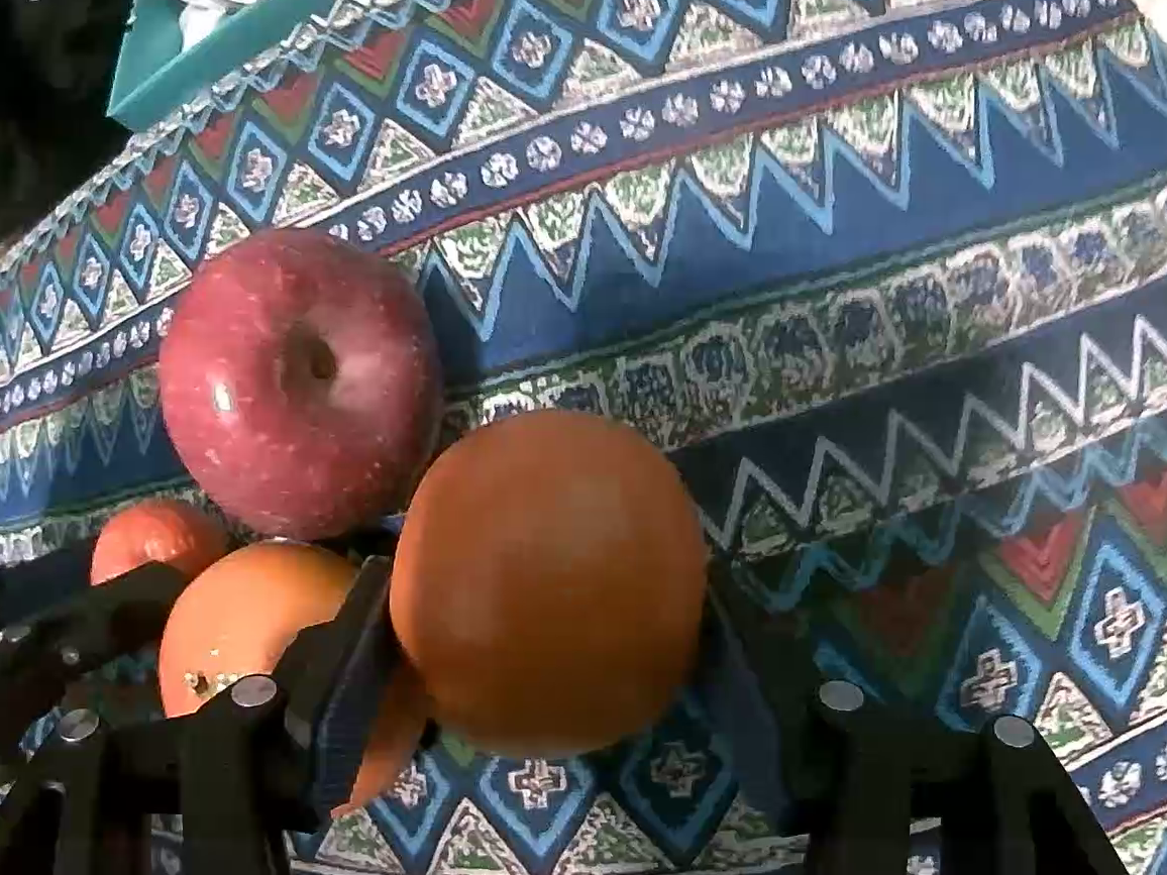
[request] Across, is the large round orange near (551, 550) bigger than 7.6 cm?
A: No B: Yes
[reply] A: No
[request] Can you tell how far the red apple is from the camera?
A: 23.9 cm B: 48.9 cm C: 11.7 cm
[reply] C: 11.7 cm
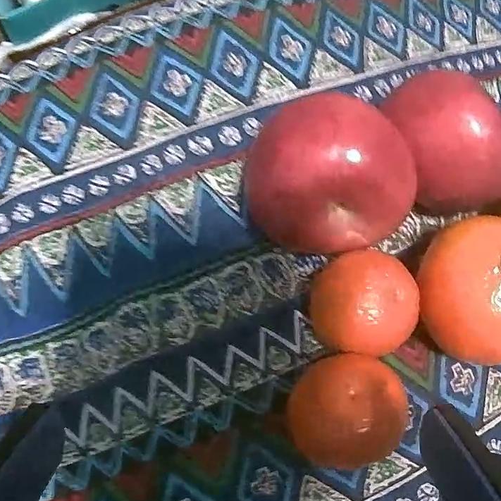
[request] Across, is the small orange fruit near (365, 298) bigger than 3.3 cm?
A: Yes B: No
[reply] A: Yes
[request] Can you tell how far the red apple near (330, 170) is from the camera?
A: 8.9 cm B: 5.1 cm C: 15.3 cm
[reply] C: 15.3 cm
